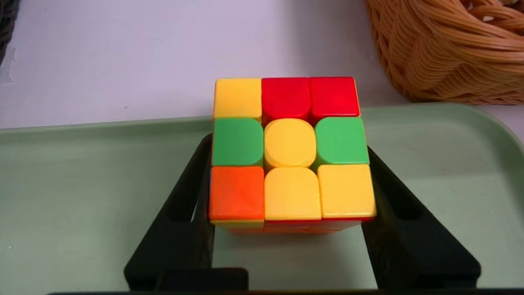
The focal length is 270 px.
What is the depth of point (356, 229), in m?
0.137
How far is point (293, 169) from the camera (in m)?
0.095
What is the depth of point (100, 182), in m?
0.149
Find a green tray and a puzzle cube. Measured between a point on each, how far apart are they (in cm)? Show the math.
Green tray: at (90, 174), depth ~ 15.1 cm
Puzzle cube: at (277, 198), depth ~ 9.1 cm
Difference across the image ~ 10.4 cm
Depth difference = 15.1 - 9.1 = 6.0 cm
Total distance = sqrt(difference across the image**2 + depth difference**2) = sqrt(10.4**2 + 6.0**2) = 12.0 cm
